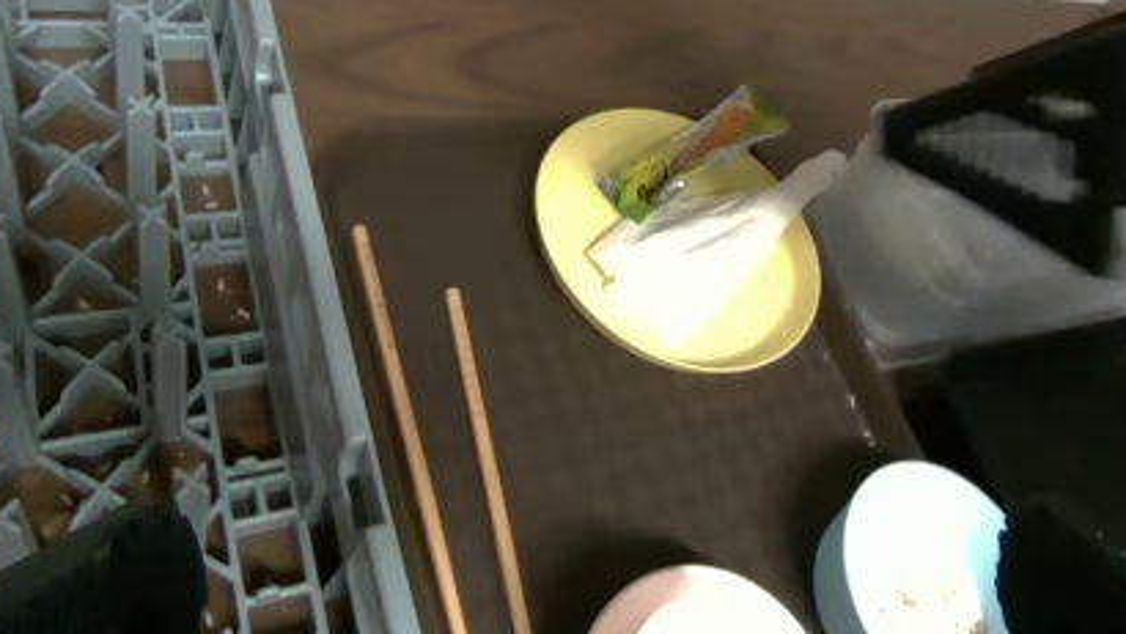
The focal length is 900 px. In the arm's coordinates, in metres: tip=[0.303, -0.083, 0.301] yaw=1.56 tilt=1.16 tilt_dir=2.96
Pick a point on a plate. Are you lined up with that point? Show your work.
Plate: pixel (762, 322)
Where the gripper would land if lowered straight down: below the picture
Offset right in the picture: about 0.225 m
Offset up in the picture: about 0.256 m
Picture right, in the arm's axes = (cos(yaw), sin(yaw)) = (cos(1.56), sin(1.56)) = (0.011, 1.000)
Picture up, in the arm's axes = (-sin(yaw), cos(yaw)) = (-1.000, 0.011)
Move = offset right * picture right + offset up * picture up = 0.225 * (0.011, 1.000) + 0.256 * (-1.000, 0.011) = (-0.254, 0.228) m
Target = tip + move = (0.303, -0.083) + (-0.254, 0.228) = (0.049, 0.145) m
Length of the move = sqrt((-0.254)^2 + 0.228^2) = 0.341 m
Lined up (within 0.02 m)? 0.341 >= 0.02, so no
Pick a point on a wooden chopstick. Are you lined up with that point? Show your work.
Wooden chopstick: pixel (358, 231)
Where the gripper would land if lowered straight down: below the picture
Offset right in the picture: about -0.014 m
Offset up in the picture: about 0.253 m
Picture right, in the arm's axes = (cos(yaw), sin(yaw)) = (cos(1.56), sin(1.56)) = (0.011, 1.000)
Picture up, in the arm's axes = (-sin(yaw), cos(yaw)) = (-1.000, 0.011)
Move = offset right * picture right + offset up * picture up = -0.014 * (0.011, 1.000) + 0.253 * (-1.000, 0.011) = (-0.253, -0.011) m
Target = tip + move = (0.303, -0.083) + (-0.253, -0.011) = (0.050, -0.094) m
Length of the move = sqrt((-0.253)^2 + (-0.011)^2) = 0.253 m
Lined up (within 0.02 m)? 0.253 >= 0.02, so no
